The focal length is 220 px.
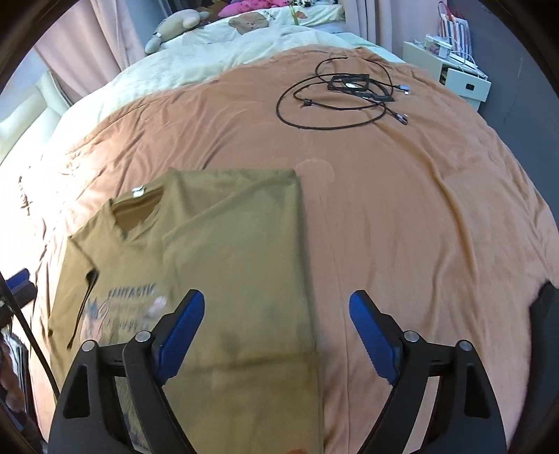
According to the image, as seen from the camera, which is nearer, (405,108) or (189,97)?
(405,108)

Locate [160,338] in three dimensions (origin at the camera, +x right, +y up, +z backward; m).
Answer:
(-0.046, -0.039, -0.070)

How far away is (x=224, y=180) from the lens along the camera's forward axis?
287 mm

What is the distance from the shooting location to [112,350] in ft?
0.20

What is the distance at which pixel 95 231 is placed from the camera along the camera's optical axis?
0.32 meters

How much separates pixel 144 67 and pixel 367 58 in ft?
2.60

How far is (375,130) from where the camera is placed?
290 mm

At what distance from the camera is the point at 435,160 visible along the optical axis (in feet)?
0.81

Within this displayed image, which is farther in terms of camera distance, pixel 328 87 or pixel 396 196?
pixel 328 87

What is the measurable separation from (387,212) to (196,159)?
29.8cm

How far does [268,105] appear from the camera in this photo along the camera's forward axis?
36.2 centimetres

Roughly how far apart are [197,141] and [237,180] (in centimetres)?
15.3

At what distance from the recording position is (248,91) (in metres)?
0.40

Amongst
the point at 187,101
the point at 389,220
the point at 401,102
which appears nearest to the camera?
the point at 389,220

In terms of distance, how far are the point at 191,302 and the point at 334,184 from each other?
0.702 ft

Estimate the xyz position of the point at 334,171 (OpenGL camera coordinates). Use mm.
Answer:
(70, 81, -267)

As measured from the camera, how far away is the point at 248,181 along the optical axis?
27.9 cm

